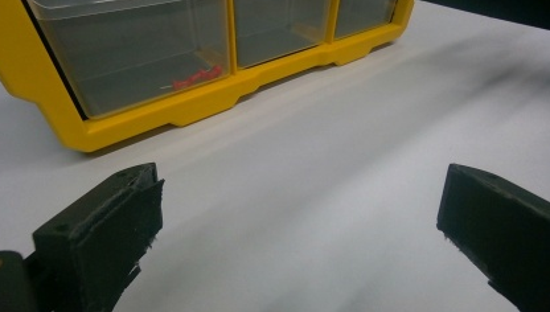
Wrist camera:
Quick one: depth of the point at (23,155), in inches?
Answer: 8.1 inches
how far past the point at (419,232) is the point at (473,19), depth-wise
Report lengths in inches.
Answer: 11.4 inches
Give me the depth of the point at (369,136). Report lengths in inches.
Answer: 9.2 inches
